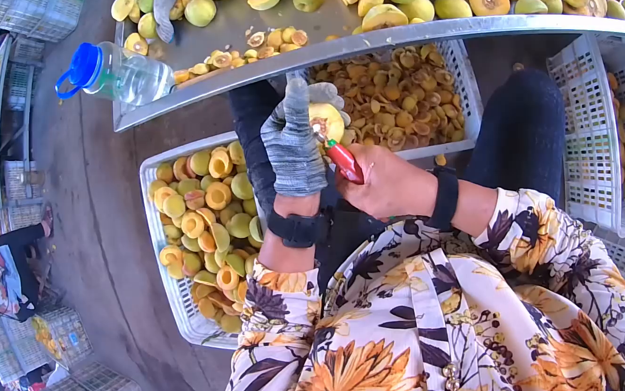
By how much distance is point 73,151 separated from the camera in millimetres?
1107

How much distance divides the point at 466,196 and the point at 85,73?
0.50 m

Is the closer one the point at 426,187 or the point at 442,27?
the point at 426,187

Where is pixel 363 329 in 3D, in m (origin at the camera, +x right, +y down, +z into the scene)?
(0.046, 0.125, 0.246)

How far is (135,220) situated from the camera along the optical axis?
104.0 centimetres

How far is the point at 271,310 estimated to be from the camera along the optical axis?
0.30 meters

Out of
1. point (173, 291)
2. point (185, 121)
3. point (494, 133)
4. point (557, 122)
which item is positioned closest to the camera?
point (557, 122)

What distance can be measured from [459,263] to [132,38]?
67.4 centimetres

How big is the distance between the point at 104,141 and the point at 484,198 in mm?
1376

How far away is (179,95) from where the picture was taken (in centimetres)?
43.6

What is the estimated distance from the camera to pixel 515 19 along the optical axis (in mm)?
280

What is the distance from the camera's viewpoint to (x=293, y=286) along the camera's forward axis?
315 mm

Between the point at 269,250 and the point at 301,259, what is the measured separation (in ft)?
0.12

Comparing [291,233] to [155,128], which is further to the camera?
[155,128]

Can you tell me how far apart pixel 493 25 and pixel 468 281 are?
33.2 cm

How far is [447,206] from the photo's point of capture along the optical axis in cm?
25.1

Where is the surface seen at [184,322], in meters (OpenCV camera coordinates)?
(-0.357, 0.363, 0.702)

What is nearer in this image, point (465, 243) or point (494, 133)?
point (465, 243)

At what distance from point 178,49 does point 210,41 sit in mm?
70

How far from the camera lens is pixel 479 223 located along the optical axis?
0.24 metres

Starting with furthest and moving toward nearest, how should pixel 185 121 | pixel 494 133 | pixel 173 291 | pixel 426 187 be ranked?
pixel 185 121 → pixel 173 291 → pixel 494 133 → pixel 426 187

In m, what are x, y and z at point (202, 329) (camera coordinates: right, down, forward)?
(-0.317, 0.394, 0.737)

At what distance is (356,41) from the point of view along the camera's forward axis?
13.50 inches
